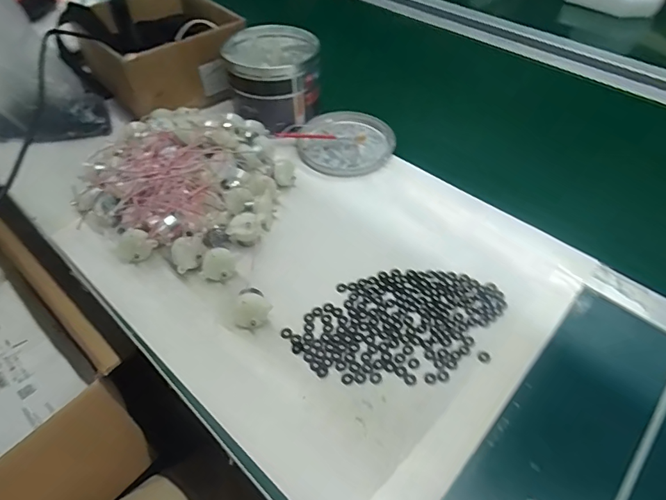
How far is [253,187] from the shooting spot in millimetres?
505

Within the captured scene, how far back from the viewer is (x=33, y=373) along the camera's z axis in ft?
1.745

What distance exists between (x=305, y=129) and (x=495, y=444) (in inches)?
17.87

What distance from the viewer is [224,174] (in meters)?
0.519

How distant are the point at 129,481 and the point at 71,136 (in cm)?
44.3

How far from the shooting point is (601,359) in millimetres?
389

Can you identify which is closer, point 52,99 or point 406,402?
point 406,402

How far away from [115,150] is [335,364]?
384mm

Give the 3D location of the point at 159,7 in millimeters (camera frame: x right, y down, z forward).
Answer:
(-276, -387, 697)

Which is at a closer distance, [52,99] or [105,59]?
[52,99]

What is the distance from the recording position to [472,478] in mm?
326

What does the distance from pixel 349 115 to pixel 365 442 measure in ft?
1.498

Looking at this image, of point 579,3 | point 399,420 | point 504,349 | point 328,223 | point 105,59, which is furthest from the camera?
point 579,3

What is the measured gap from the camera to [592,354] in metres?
0.393

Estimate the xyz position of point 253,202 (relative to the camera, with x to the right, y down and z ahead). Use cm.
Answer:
(-8.9, -5.2, 48.6)

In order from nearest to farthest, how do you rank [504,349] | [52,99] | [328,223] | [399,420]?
1. [399,420]
2. [504,349]
3. [328,223]
4. [52,99]

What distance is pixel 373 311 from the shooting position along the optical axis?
0.423 m

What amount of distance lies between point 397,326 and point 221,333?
165 mm

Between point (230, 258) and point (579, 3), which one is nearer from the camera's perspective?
point (230, 258)

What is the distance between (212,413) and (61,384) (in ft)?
0.962

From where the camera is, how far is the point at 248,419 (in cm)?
35.0

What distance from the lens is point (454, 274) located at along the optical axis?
451 millimetres

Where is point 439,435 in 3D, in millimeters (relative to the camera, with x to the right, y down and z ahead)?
(84, 147, 346)
